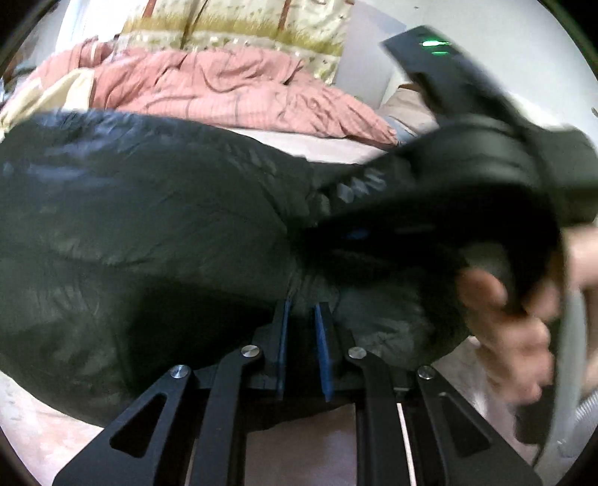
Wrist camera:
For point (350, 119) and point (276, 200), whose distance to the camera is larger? Point (350, 119) is deeper.
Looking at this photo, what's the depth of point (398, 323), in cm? Roughly 10.4 cm from the viewpoint.
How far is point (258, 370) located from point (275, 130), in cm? Looks like 49.8 cm.
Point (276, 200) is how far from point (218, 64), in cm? The distance is about 65.6 cm.
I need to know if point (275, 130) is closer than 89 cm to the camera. yes
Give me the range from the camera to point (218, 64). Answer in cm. It's about 48.2 cm away.
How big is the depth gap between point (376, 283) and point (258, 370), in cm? Around 5.1 cm deeper.
